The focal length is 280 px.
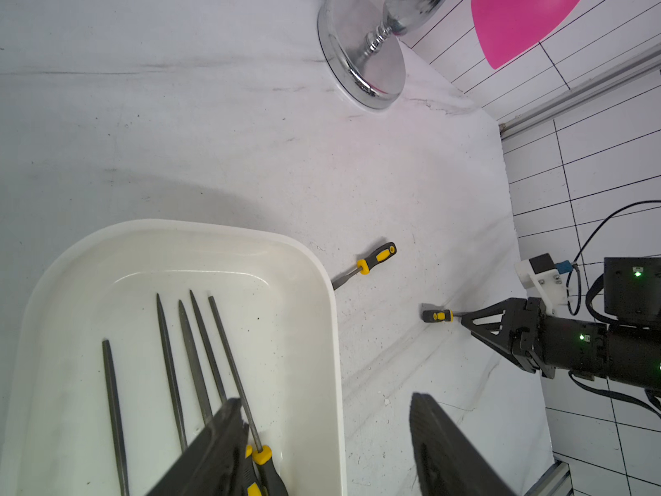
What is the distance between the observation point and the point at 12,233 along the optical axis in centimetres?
15.6

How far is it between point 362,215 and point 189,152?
21.0 cm

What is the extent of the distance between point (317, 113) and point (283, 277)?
0.201 metres

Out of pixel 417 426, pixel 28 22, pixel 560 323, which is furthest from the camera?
pixel 560 323

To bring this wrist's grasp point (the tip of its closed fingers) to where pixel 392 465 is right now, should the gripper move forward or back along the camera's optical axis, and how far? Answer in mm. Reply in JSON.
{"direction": "back", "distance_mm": 21}

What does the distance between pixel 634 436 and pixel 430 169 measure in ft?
1.969

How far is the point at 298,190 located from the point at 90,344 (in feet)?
0.693

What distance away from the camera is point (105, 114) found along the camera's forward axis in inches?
7.74

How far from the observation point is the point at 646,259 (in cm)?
26.9

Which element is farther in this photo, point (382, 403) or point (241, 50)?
point (382, 403)

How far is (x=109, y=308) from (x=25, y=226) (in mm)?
66

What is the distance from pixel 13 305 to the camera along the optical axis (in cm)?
15.1

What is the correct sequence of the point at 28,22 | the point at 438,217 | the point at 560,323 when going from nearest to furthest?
the point at 28,22 → the point at 560,323 → the point at 438,217

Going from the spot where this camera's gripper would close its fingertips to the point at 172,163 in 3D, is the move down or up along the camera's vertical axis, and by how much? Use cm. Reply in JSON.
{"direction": "up", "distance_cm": 11.5}

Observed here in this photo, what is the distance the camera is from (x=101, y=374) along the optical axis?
0.170m

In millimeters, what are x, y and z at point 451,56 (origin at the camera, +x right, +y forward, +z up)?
(231, 547, 345)

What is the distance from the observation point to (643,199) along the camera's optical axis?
0.564m

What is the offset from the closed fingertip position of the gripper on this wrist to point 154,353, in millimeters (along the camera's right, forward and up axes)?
(-119, 94, -19)

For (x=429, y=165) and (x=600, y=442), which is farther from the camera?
(x=600, y=442)

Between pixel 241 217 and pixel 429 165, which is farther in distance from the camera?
pixel 429 165

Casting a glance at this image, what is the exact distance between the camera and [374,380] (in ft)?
1.062

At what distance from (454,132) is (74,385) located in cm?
65.6

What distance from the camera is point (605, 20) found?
1.662ft

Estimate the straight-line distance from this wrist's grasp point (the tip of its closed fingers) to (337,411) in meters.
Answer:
0.120

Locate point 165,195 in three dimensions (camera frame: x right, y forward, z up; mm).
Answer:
(-131, 213, 39)

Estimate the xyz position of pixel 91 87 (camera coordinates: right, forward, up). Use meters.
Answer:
(-0.174, 0.194, 0.109)

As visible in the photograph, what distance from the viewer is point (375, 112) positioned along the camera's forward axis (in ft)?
1.362
